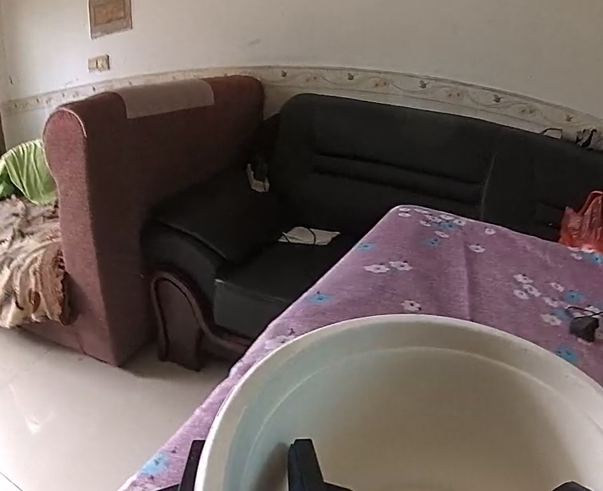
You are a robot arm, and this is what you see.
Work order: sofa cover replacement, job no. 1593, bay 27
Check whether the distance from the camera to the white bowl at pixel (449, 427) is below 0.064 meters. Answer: No
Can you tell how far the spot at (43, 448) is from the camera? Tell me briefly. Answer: The spot at (43, 448) sits about 1.03 meters away.
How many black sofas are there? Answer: One
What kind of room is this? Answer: A living room
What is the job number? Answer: 1593
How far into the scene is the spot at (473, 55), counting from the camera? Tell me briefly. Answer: Estimated at 1.48 meters.
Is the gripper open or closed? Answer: Open
